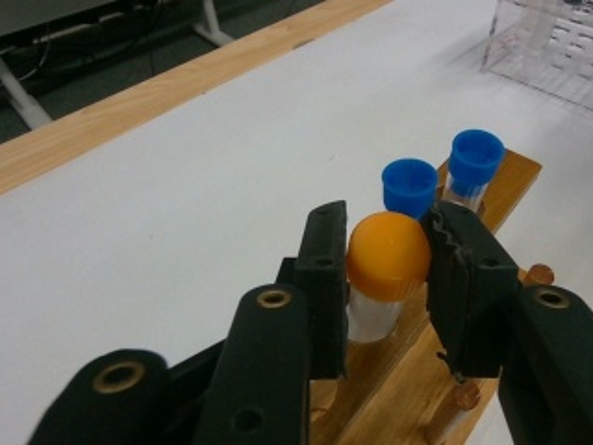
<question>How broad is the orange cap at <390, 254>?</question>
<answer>Around 18 millimeters, I'd say.</answer>
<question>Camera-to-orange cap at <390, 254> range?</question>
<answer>86 millimeters, roughly.</answer>
